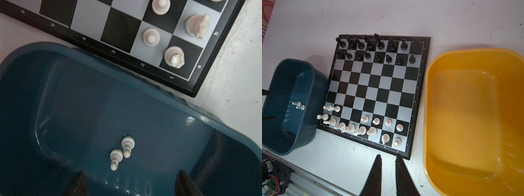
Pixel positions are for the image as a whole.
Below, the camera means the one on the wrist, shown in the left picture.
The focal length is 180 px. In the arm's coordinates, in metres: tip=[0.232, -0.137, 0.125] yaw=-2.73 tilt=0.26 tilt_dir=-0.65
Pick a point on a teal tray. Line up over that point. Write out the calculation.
Teal tray: at (65, 103)
Going straight down, the gripper lands at: (139, 104)
Error right in the picture ≈ -0.089 m
Error up in the picture ≈ -0.004 m
Picture right, in the arm's axes = (cos(yaw), sin(yaw)) = (cos(-2.73), sin(-2.73)) = (-0.916, -0.400)
Picture up, in the arm's axes = (-sin(yaw), cos(yaw)) = (0.400, -0.916)
Move = error right × picture right + error up × picture up = -0.089 × (-0.916, -0.400) + (-0.004) × (0.400, -0.916) = (0.080, 0.039) m
Goal = tip + move = (0.232, -0.137) + (0.080, 0.039) = (0.312, -0.098) m
Length of the move = √(0.080² + 0.039²) = 0.089 m
Lined up before the move (within 0.02 m)? 0.089 ≥ 0.02, so no
